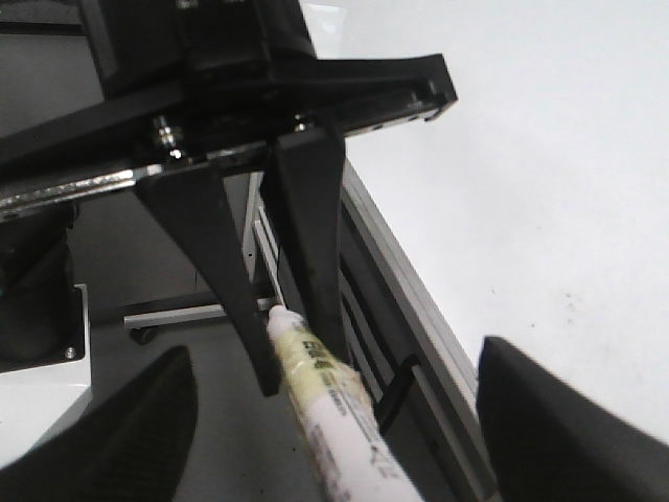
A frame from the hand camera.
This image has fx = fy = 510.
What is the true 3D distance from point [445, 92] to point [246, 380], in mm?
1216 mm
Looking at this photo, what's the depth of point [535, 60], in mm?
485 mm
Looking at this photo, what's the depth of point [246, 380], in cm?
129.0 cm
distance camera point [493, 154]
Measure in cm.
46.1 cm
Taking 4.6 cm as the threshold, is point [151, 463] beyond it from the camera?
Yes
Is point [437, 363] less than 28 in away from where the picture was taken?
Yes
